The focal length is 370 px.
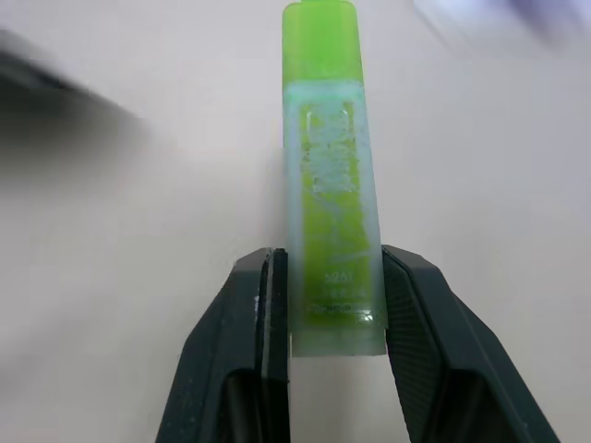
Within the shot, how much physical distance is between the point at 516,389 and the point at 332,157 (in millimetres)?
60

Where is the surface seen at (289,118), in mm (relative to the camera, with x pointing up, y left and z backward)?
(27, 0, -97)

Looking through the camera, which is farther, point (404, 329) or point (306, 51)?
point (306, 51)

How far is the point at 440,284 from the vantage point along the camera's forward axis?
71 mm

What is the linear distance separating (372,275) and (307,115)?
0.144 feet

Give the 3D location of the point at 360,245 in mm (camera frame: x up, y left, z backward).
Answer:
(-6, -16, -84)

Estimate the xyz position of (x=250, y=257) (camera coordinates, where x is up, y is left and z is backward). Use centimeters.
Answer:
(-0.9, 0.9, -8.4)

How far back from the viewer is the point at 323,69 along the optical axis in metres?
0.099

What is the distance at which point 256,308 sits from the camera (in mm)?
67

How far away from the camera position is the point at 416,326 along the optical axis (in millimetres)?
66

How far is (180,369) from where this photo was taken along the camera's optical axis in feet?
0.198

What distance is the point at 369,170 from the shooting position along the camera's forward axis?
0.301 feet

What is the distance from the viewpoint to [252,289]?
71 mm

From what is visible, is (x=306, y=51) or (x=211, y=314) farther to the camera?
(x=306, y=51)

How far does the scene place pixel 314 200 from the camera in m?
0.088

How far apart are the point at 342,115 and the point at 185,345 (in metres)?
0.066

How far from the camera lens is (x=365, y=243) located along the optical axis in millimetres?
84

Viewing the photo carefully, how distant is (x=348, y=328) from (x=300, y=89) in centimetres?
6.2
